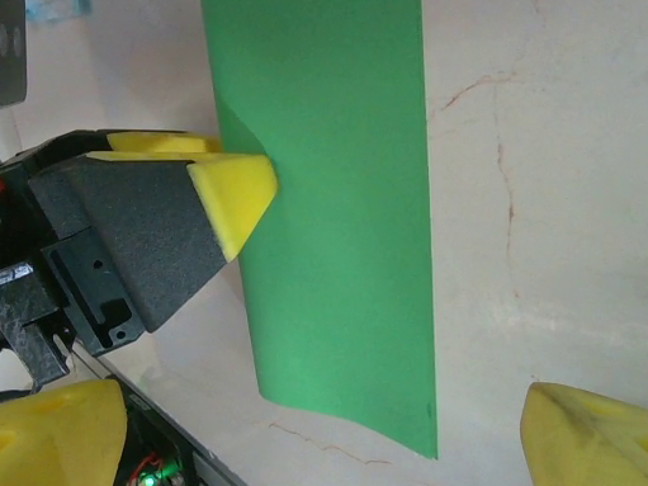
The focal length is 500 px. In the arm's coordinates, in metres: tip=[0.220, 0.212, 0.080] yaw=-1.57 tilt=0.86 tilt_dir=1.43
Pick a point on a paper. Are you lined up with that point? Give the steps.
Paper: pixel (312, 4)
Spot straight below the gripper: (517, 291)
Error right in the image ~ -0.086 m
Error up in the image ~ 0.076 m
Image right, in the arm's axes = (cos(yaw), sin(yaw)) = (cos(-1.57), sin(-1.57)) = (0.001, -1.000)
Image up, in the arm's axes = (-sin(yaw), cos(yaw)) = (1.000, 0.001)
Move = error right * image right + error up * image up = -0.086 * (0.001, -1.000) + 0.076 * (1.000, 0.001) = (0.076, 0.086) m
Target = tip + move = (0.220, 0.212) + (0.076, 0.086) = (0.296, 0.298) m
Length of the move = sqrt(0.076**2 + 0.086**2) = 0.115 m
Lined up (within 0.02 m)? 0.115 >= 0.02, so no
